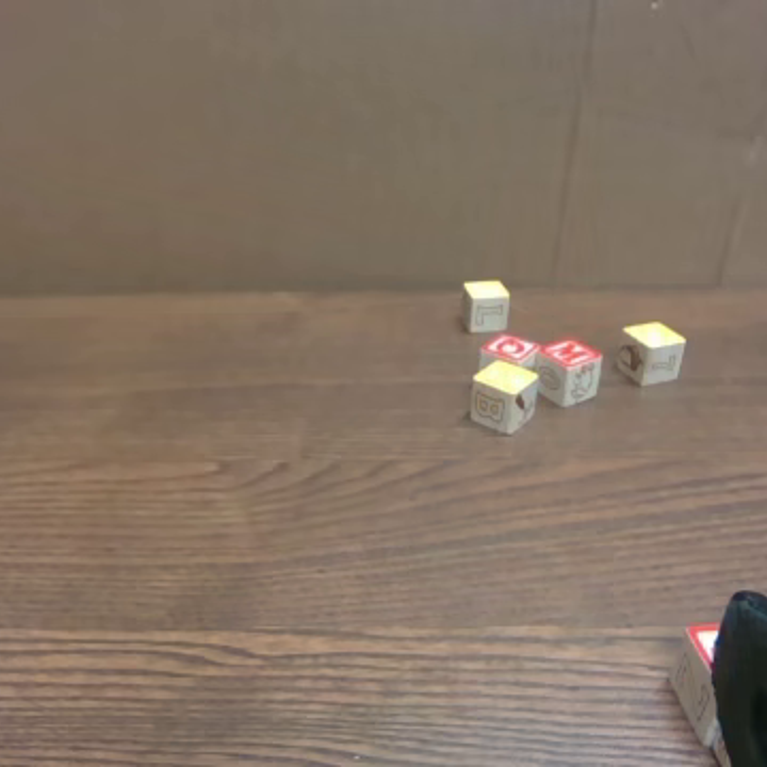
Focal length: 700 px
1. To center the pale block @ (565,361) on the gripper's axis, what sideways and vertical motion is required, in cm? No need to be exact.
To center the pale block @ (565,361) on the tool axis, the gripper moves 14 cm to the right and 11 cm down.
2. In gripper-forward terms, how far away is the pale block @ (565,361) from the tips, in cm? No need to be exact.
33 cm more.
